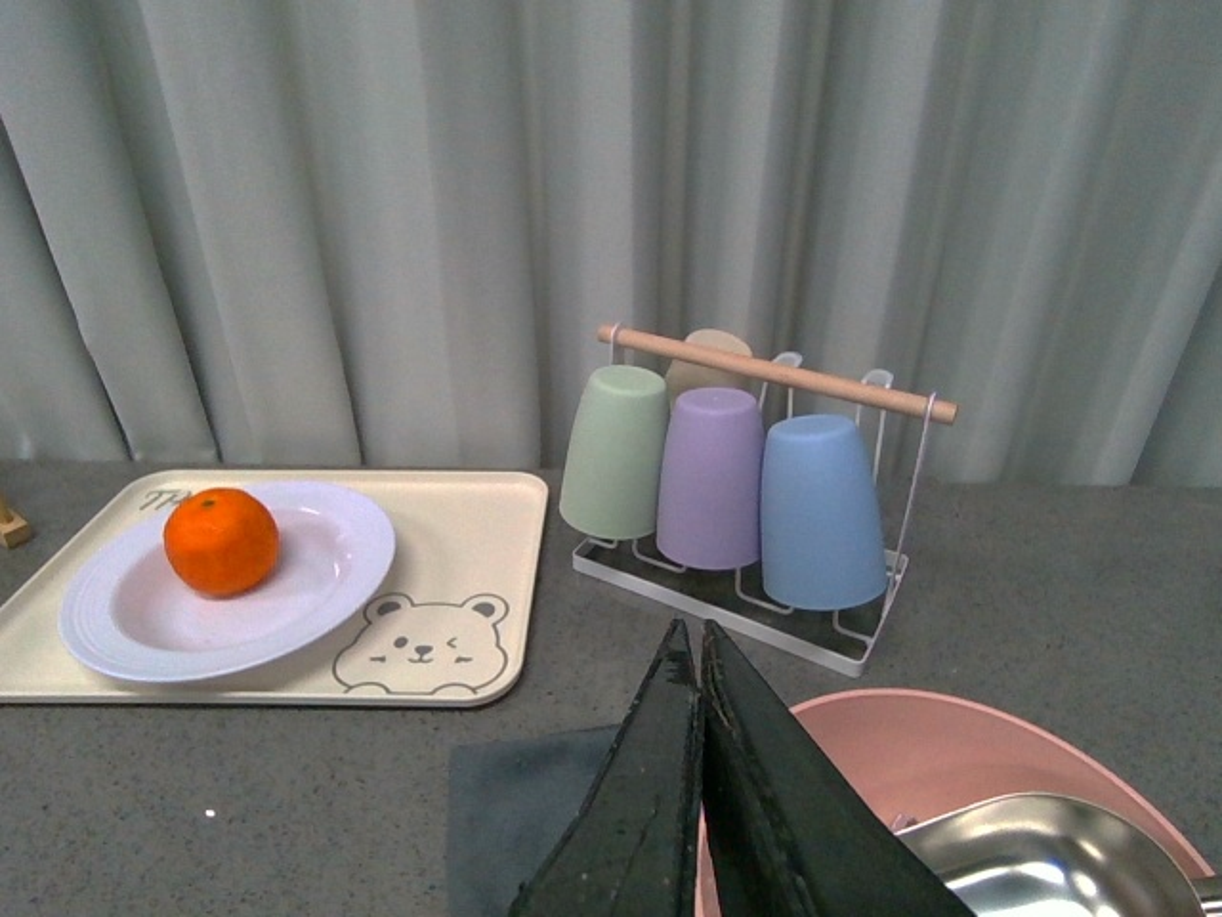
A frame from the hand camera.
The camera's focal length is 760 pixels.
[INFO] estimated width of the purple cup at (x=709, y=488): 6.4 cm
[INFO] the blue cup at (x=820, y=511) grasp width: 7.0 cm
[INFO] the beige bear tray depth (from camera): 54.0 cm
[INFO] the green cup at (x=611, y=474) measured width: 6.6 cm
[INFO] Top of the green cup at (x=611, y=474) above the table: 16.3 cm
